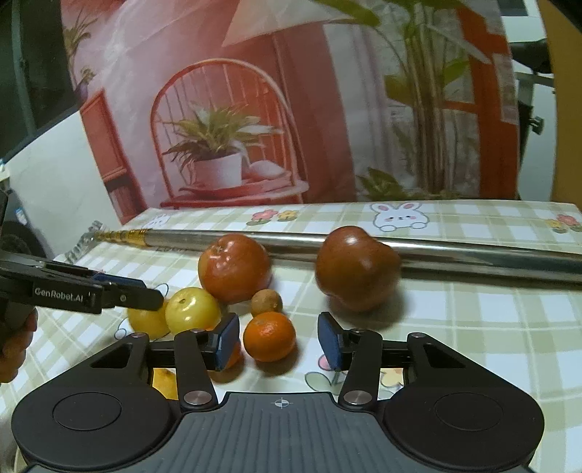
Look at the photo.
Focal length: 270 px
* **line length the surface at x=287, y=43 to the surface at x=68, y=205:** 1.393 m.
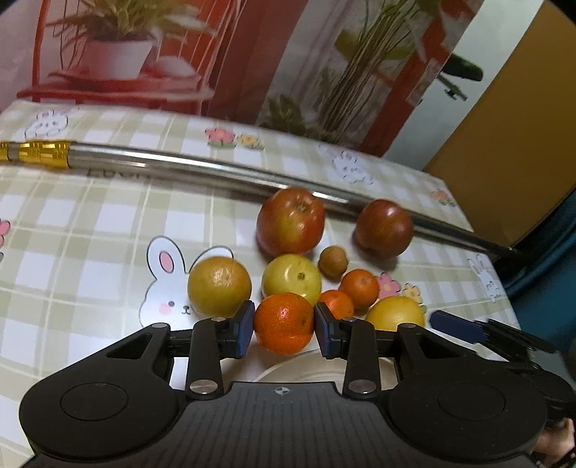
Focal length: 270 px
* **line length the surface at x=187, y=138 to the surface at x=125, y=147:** 0.099 m.
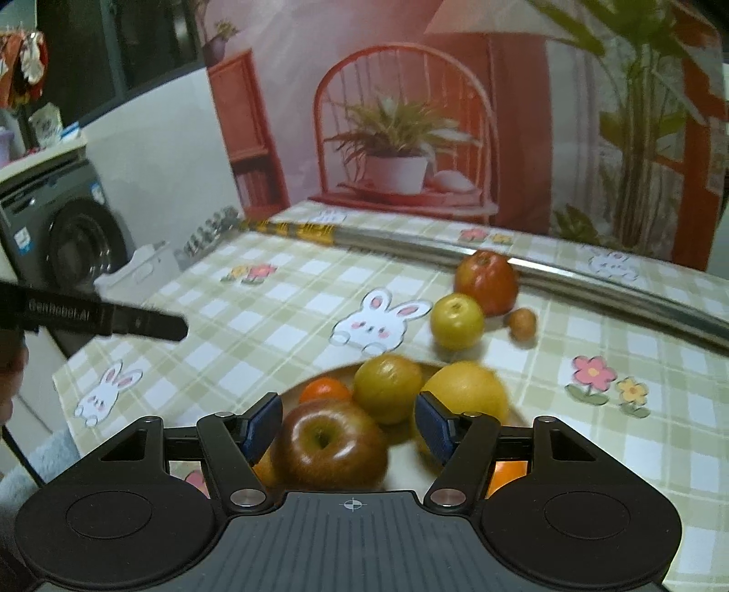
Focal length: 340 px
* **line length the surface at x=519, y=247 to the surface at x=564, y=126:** 0.317 m.
